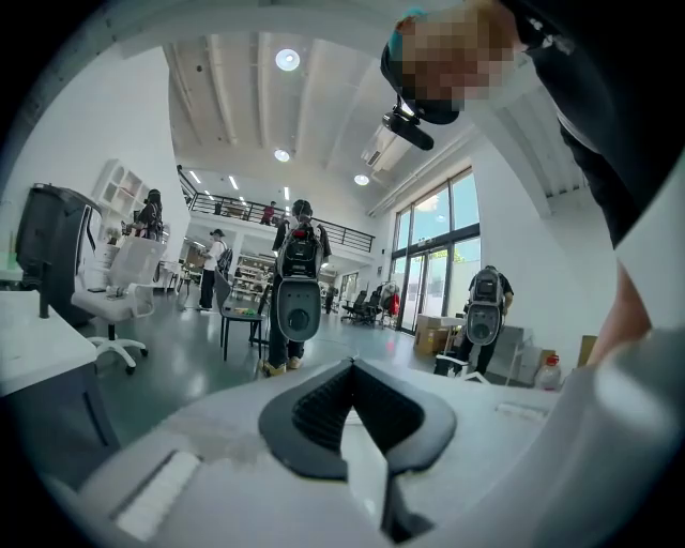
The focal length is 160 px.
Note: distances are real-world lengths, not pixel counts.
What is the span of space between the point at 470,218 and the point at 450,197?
95.0cm

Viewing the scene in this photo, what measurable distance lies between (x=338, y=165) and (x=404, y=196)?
9.029 feet

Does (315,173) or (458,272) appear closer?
(458,272)

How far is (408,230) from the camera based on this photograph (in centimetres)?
510.2

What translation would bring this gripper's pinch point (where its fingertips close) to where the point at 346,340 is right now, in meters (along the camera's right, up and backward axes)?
(-0.022, -1.041, -2.623)

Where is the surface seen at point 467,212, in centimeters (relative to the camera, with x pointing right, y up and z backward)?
(275.6, 153.1, -304.8)

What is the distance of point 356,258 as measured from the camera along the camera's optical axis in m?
6.333

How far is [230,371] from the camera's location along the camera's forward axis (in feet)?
3.401

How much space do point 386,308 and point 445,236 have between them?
2.545 metres

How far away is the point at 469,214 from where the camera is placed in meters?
2.996

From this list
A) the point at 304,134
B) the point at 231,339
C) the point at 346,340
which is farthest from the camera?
the point at 304,134

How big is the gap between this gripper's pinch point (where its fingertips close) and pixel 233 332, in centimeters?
245.3

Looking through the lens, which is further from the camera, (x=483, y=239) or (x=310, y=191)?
(x=310, y=191)

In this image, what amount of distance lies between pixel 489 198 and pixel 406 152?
114.28 inches

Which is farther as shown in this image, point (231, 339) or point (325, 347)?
point (325, 347)

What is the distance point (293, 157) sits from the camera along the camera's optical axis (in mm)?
5263

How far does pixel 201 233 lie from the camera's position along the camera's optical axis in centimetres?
469.2

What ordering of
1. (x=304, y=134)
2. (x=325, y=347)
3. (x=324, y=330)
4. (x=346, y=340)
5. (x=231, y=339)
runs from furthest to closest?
1. (x=304, y=134)
2. (x=324, y=330)
3. (x=346, y=340)
4. (x=325, y=347)
5. (x=231, y=339)

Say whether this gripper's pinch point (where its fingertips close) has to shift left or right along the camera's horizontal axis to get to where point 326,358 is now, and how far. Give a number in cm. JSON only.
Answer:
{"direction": "left", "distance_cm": 25.3}

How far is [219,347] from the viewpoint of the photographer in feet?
4.449

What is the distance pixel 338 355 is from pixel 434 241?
3.622m

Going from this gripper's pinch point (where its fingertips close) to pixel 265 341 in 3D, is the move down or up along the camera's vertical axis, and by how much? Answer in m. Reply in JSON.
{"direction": "down", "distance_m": 0.727}

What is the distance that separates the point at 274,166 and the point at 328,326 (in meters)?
6.165

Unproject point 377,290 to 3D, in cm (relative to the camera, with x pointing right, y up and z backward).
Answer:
(96.1, -37.3, -505.6)

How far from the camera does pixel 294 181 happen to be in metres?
5.600

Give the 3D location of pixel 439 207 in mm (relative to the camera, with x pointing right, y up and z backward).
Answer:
(2559, 1998, -3904)

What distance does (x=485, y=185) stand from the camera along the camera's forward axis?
234.5 cm
